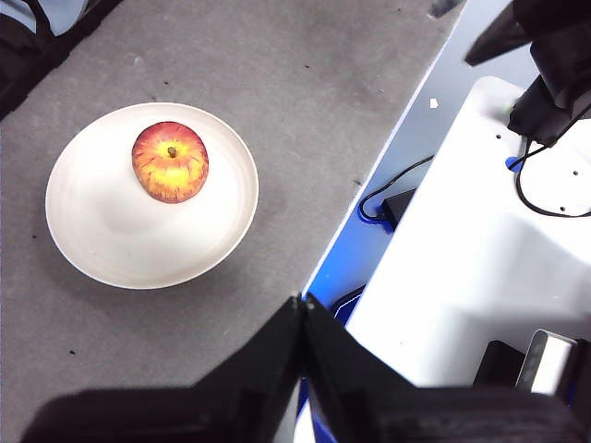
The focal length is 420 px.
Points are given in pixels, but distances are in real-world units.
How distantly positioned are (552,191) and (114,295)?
477 millimetres

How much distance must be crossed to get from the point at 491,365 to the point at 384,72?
0.349 m

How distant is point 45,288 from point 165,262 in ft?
0.368

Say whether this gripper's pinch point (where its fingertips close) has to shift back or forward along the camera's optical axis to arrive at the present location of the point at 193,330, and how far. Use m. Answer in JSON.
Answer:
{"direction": "forward", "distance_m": 0.271}

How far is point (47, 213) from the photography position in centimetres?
39.8

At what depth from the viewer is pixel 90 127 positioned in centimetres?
43.6

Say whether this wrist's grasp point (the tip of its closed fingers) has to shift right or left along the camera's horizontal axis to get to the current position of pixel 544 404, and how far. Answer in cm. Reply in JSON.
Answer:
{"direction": "right", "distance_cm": 3.0}

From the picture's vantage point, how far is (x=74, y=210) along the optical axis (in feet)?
1.352

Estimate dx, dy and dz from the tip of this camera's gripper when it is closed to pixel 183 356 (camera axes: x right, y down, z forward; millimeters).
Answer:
(-110, 94, 263)

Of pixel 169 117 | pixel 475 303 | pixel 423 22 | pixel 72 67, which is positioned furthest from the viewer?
pixel 423 22

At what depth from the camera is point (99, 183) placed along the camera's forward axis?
0.434m

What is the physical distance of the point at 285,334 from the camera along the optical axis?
10.0cm

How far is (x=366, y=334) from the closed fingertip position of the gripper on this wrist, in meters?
0.295

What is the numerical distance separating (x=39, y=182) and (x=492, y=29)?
0.437 meters

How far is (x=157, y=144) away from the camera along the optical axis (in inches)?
16.17

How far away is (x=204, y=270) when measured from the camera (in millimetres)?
398

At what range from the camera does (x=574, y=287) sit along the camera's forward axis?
0.434 m

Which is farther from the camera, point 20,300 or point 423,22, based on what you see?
point 423,22

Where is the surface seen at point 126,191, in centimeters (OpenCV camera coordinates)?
(-18.1, -3.2, 43.5)

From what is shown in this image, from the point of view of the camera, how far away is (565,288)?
0.433 m

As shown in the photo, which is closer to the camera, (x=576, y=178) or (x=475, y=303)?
(x=475, y=303)

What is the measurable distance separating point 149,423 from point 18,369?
1.345ft

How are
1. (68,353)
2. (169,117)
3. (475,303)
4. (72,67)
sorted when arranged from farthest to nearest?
(72,67)
(169,117)
(475,303)
(68,353)

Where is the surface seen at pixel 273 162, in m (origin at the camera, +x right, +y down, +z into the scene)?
(-0.032, -0.066, 0.464)

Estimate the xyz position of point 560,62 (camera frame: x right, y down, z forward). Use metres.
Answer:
(0.245, -0.152, 0.398)

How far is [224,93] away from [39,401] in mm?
359

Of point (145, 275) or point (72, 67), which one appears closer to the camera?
point (145, 275)
